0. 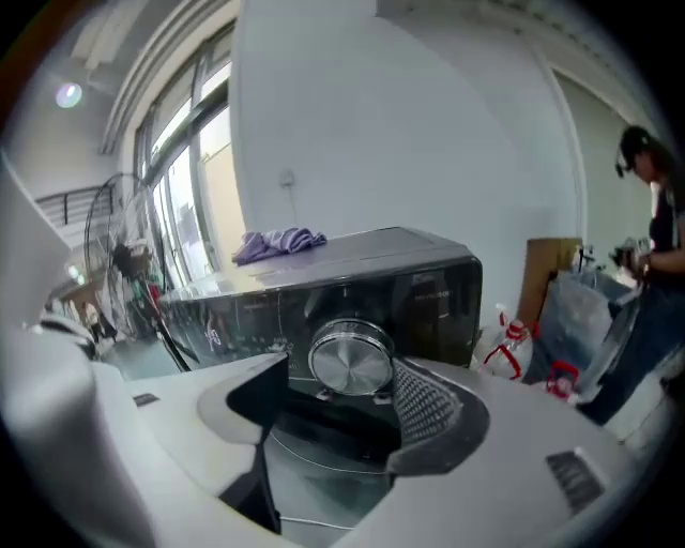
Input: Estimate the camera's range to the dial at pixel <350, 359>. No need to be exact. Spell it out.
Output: Ten centimetres
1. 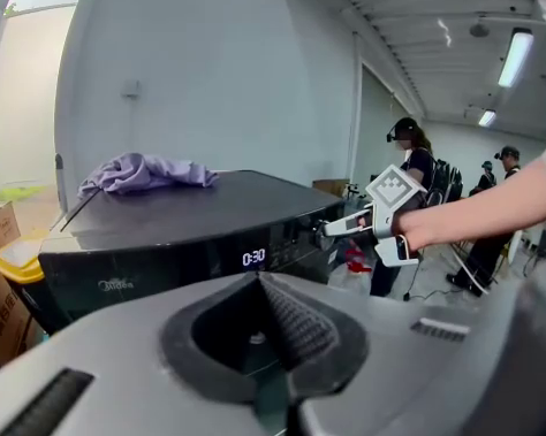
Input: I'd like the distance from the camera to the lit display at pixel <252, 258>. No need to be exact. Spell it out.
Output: Twenty-eight centimetres
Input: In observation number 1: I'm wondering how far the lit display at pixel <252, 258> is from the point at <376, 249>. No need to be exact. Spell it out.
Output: Twenty-one centimetres
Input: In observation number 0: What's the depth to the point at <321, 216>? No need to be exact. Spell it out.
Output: Eighty-three centimetres
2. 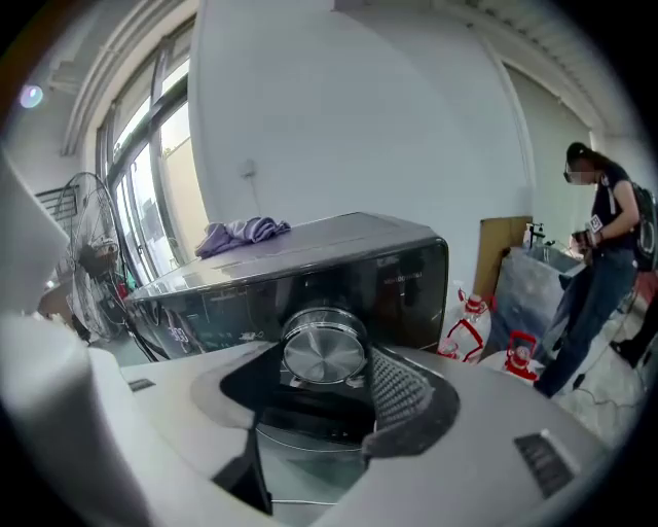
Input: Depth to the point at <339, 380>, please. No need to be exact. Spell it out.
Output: Ten centimetres
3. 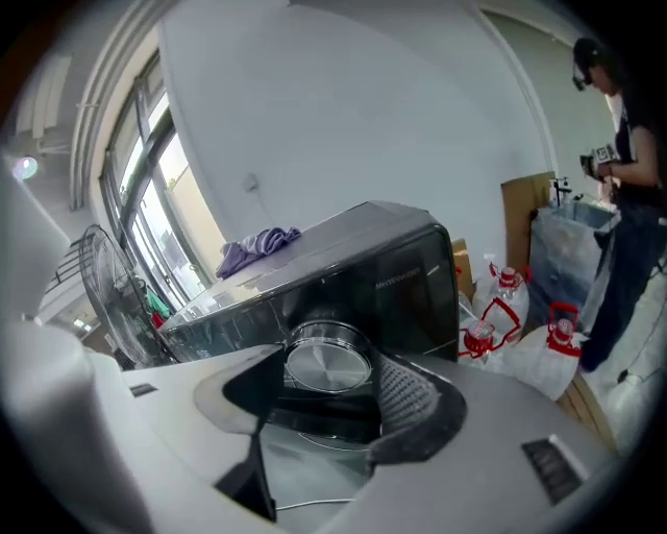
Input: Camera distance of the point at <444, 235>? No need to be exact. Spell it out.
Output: Eight centimetres
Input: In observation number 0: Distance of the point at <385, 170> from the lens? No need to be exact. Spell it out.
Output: Sixty-eight centimetres
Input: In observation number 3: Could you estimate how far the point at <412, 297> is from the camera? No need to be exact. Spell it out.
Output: Nine centimetres
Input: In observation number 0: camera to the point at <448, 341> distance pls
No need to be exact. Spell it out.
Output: Eleven centimetres
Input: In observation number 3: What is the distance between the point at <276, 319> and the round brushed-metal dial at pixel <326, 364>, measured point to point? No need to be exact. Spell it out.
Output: Five centimetres
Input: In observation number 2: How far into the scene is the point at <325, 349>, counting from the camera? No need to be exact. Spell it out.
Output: Ten centimetres
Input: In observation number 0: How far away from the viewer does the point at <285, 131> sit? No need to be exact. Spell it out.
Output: Seventy centimetres
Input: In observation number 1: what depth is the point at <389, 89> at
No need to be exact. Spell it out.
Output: Two hundred thirty-four centimetres
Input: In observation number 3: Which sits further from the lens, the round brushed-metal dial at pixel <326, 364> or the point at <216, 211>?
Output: The point at <216, 211>
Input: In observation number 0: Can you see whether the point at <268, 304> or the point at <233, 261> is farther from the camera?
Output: The point at <233, 261>
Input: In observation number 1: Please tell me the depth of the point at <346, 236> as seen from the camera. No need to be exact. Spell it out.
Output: Thirty-one centimetres
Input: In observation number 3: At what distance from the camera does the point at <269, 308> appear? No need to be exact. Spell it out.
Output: Eleven centimetres
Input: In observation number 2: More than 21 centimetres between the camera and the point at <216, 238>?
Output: Yes
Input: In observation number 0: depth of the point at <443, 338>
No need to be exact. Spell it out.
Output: Eleven centimetres
